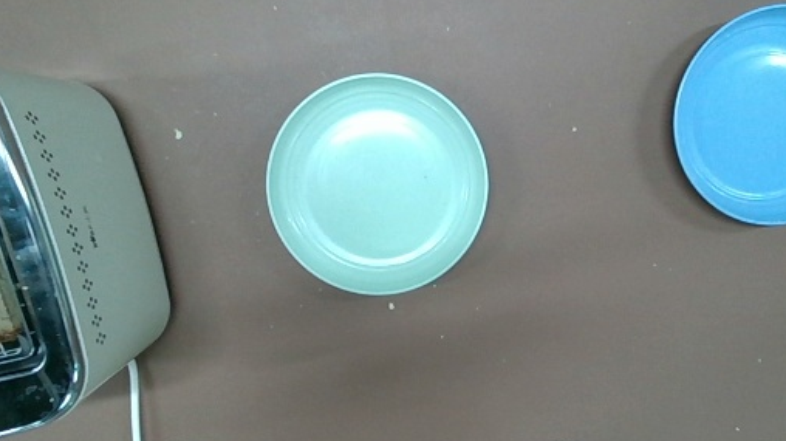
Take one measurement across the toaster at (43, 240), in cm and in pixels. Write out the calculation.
True size ≈ 24.4 cm
Opposite edges: (43, 79), (43, 423)
Apparent size = 423 - 79 = 344 px
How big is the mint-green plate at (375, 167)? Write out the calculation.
True size ≈ 19.9 cm
Opposite edges: (299, 106), (455, 262)
Apparent size = sqrt((455 - 299)^2 + (262 - 106)^2) = 221 px
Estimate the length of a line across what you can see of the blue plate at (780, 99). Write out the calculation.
True size ≈ 19.6 cm
Opposite edges: (779, 5), (779, 223)
Apparent size = 223 - 5 = 218 px
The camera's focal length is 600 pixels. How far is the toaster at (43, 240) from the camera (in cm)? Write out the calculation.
Depth = focal length * true size / apparent size = 600 * 24.4 / 344 = 42.6 cm
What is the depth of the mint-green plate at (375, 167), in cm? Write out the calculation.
Depth = focal length * true size / apparent size = 600 * 19.9 / 221 = 54.0 cm
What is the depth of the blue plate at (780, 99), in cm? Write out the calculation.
Depth = focal length * true size / apparent size = 600 * 19.6 / 218 = 53.9 cm
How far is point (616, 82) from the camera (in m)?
0.55
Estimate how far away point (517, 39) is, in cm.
54.4
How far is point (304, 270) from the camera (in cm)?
57.0
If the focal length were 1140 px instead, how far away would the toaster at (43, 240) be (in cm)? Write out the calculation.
Depth = focal length * true size / apparent size = 1140 * 24.4 / 344 = 80.9 cm
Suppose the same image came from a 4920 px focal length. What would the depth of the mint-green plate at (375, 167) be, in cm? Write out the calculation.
Depth = focal length * true size / apparent size = 4920 * 19.9 / 221 = 443.0 cm
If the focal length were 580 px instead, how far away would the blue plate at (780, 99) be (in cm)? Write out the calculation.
Depth = focal length * true size / apparent size = 580 * 19.6 / 218 = 52.1 cm
